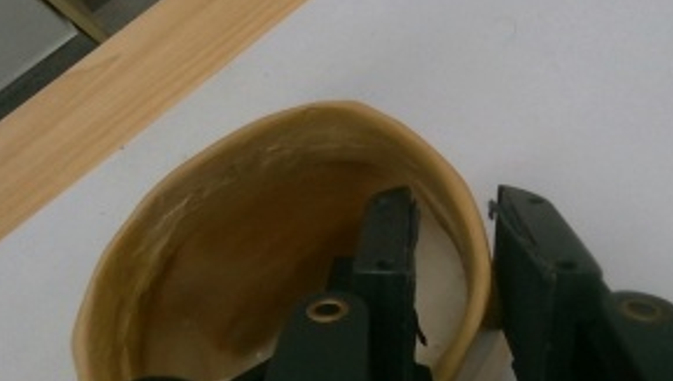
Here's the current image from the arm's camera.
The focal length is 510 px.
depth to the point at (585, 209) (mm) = 152
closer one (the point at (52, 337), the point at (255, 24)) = point at (52, 337)
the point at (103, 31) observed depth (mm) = 1290
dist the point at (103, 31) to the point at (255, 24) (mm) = 1179
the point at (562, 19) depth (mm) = 182
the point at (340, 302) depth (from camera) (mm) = 75
